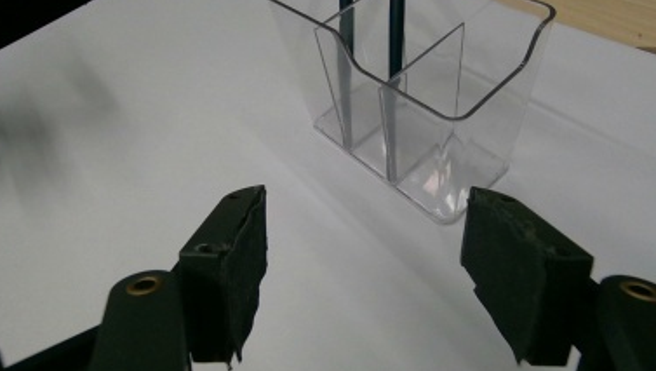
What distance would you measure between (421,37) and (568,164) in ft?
0.371

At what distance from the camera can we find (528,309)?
0.073 meters

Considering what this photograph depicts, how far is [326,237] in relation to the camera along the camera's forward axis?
227 millimetres

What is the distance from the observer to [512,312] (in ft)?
0.257

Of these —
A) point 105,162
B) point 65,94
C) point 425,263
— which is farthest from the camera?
point 65,94

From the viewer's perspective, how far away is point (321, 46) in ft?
0.610

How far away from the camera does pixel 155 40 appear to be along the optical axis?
1.351 ft

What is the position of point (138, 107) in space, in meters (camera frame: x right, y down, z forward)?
(-0.176, -0.073, 0.349)

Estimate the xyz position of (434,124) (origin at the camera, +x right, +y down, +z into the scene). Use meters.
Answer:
(0.043, -0.025, 0.154)

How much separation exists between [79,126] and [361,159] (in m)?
0.280

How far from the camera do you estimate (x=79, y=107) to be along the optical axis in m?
0.373

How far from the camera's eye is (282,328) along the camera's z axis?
0.665ft

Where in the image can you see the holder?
(421, 98)

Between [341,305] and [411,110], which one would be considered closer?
[411,110]

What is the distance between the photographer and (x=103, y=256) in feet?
0.854

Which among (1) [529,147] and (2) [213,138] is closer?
(1) [529,147]

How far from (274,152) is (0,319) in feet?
0.700
